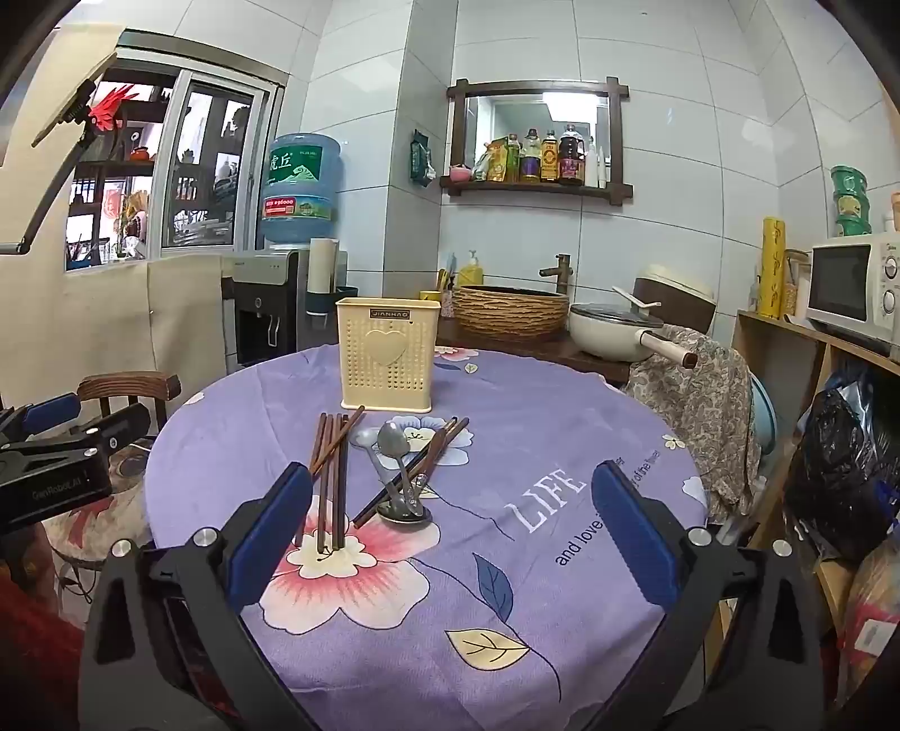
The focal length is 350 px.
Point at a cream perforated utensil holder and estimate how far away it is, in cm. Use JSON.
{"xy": [388, 338], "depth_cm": 46.2}
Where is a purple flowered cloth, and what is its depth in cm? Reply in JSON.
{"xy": [501, 615], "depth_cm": 18.3}
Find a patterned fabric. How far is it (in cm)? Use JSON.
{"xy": [707, 402], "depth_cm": 73.2}
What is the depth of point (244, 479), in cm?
29.7
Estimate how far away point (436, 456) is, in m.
0.38
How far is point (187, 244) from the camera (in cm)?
92.5
